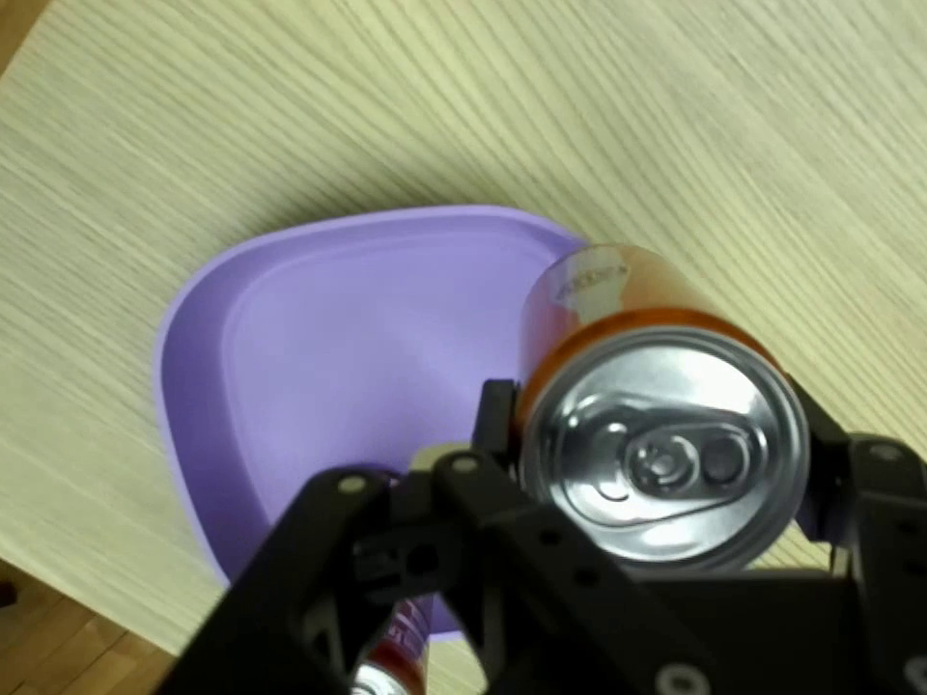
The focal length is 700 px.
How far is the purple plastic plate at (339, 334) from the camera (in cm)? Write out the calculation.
True size ≈ 16.7 cm
Opposite edges: (167, 452), (550, 223)
Size in the image = √((550 - 167)² + (452 - 223)²) = 446 px
Distance from the camera = focal length × true size / size in the image = 700 × 16.7 / 446 = 26.2 cm
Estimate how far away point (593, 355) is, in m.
0.138
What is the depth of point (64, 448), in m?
0.297
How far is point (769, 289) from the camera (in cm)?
28.9
